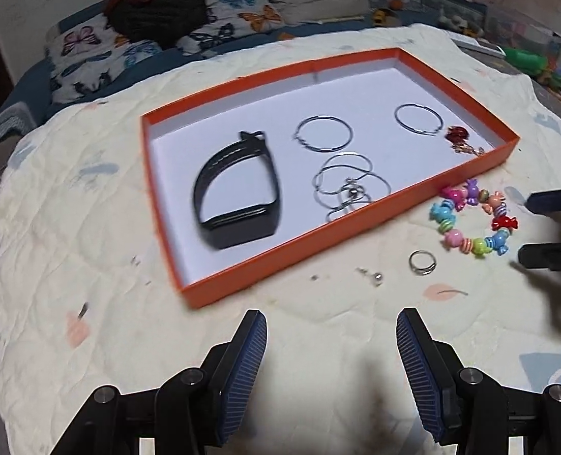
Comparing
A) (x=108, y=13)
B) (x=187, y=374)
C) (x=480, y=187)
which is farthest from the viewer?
(x=108, y=13)

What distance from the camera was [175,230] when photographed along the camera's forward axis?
214 millimetres

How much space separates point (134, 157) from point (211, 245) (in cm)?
13.6

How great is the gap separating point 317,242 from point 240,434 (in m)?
0.117

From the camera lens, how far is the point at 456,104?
0.259 meters

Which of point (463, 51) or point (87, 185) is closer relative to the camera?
point (87, 185)

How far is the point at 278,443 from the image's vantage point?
0.432 ft

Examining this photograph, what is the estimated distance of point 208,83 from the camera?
1.074 ft

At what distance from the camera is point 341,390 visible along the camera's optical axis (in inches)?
5.73

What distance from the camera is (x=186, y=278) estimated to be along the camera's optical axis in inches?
7.54

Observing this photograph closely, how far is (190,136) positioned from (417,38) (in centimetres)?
39.6

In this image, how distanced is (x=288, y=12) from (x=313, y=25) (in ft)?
0.515

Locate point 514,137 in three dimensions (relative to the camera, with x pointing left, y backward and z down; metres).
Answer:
(-0.201, -0.209, -0.082)

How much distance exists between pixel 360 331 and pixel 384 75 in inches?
11.19

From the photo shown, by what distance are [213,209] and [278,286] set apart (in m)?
0.076

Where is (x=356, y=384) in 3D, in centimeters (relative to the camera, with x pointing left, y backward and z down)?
(-3.8, -14.6, 8.3)

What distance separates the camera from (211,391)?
75 millimetres

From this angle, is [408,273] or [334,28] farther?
[334,28]

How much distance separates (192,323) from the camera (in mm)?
177

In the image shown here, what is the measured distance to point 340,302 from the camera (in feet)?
0.575

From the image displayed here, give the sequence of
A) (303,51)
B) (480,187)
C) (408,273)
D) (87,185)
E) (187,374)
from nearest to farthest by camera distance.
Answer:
(187,374) < (408,273) < (480,187) < (87,185) < (303,51)

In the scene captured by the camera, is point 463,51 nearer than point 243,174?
No

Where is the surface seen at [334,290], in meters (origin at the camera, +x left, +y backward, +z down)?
(-0.032, -0.180, 0.037)
